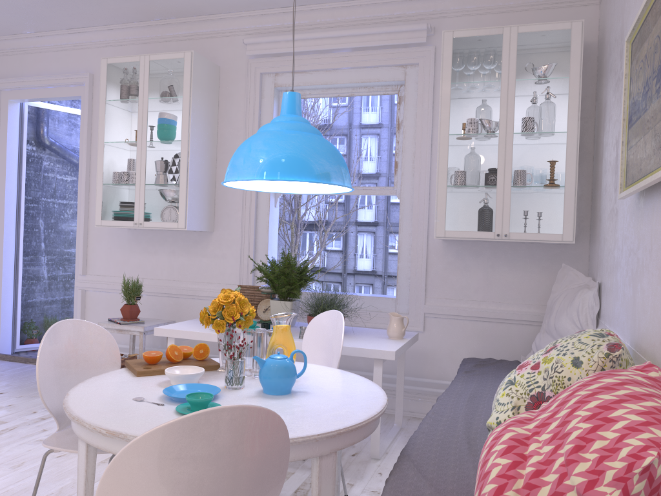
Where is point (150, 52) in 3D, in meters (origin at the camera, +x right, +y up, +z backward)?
(-1.49, 1.62, -4.74)

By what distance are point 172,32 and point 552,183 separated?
321 cm

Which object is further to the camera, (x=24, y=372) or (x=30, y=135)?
(x=30, y=135)

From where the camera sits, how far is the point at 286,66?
4357 mm

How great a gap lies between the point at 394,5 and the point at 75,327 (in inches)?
122

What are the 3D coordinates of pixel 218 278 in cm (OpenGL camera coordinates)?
(-89, -24, -453)

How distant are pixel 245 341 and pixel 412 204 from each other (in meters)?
2.12

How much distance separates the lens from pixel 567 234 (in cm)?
336

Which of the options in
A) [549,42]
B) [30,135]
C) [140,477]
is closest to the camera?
[140,477]

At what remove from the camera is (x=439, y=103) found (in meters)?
3.99

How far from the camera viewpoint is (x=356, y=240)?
765 centimetres

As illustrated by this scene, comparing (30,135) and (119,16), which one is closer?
(119,16)

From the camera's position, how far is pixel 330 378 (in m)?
2.33

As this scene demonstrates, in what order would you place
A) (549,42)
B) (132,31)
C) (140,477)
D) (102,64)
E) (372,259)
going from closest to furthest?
1. (140,477)
2. (549,42)
3. (102,64)
4. (132,31)
5. (372,259)

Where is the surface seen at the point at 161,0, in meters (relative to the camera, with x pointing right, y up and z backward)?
(-1.25, 1.84, -4.26)

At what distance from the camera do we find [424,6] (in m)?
4.01

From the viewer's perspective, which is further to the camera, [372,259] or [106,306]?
[372,259]

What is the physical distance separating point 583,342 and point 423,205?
222cm

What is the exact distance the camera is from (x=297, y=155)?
87.2 inches

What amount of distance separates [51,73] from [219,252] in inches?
90.7

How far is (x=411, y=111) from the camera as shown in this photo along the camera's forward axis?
13.4ft

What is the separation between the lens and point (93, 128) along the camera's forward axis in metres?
4.93

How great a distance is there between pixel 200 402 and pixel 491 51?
9.11 ft
